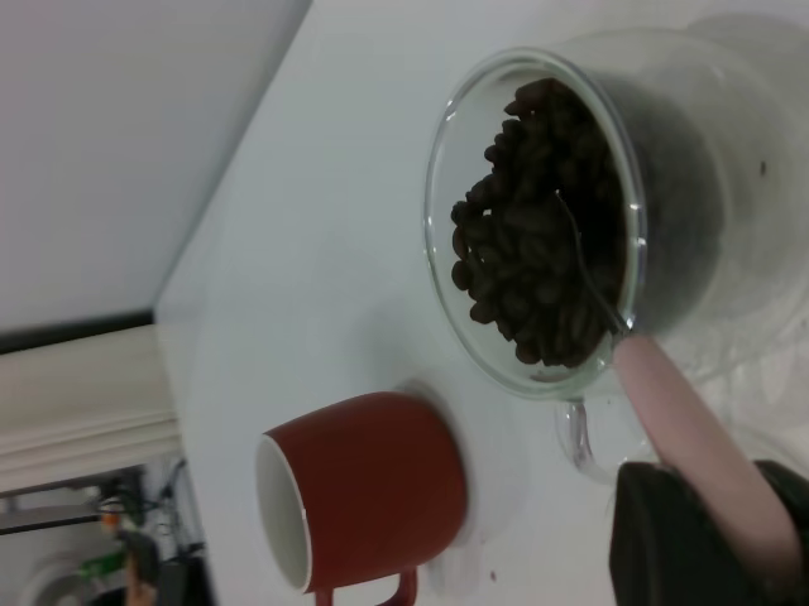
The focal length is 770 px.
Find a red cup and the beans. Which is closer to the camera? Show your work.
Red cup: at (368, 494), depth ≈ 35.1 cm
Beans: at (537, 246), depth ≈ 19.1 cm
Compare the depths: 19.1 < 35.1
Closer to the camera: beans
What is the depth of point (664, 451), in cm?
11.8
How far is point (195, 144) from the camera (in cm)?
60.5
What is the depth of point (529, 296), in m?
0.195
